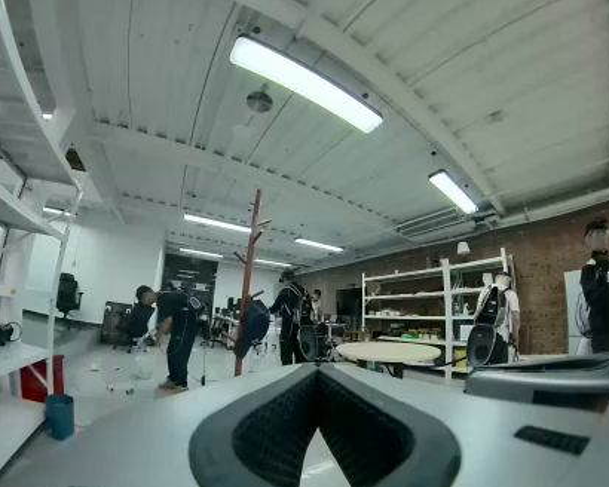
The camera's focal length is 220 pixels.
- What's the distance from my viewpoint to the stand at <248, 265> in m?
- 1.06 meters.
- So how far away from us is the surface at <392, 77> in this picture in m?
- 1.42 meters.
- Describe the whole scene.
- This is an indoor workspace with a white ribbed ceiling and long bright lights. Several people in dark clothing or wearing packs stand around the room, and one is bending over on the left. There are white shelves, a coat rack and a pale table, with some litter on the floor.
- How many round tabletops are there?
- Just one
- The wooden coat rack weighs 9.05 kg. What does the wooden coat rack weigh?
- The wooden coat rack weighs 9.05 kg.
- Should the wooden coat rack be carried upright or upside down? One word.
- Upright
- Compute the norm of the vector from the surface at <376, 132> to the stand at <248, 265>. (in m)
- 1.93 meters.
